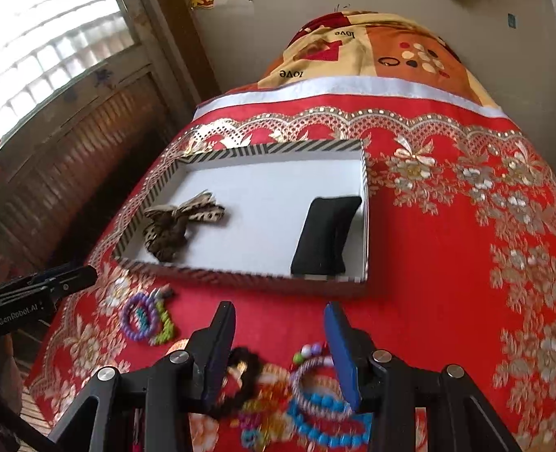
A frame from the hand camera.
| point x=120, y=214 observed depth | 43.5 cm |
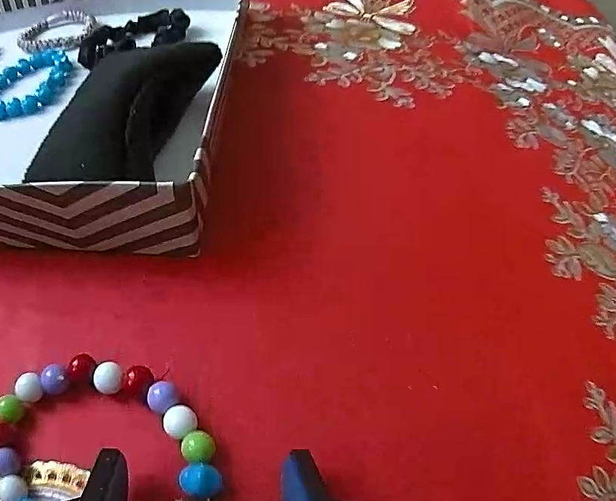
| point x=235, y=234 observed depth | 17.1 cm |
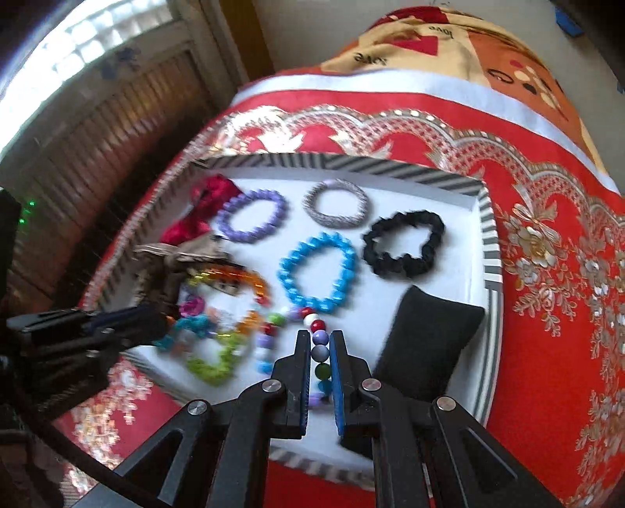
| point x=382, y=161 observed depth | 18.4 cm |
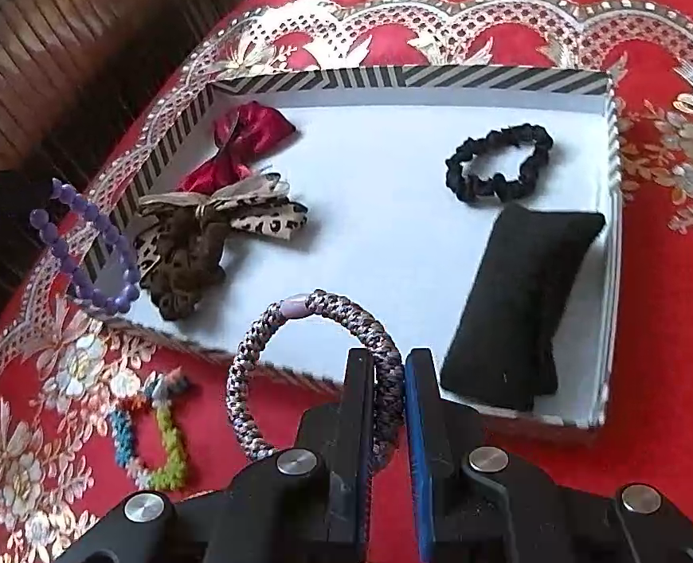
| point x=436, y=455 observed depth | 8.2 cm |
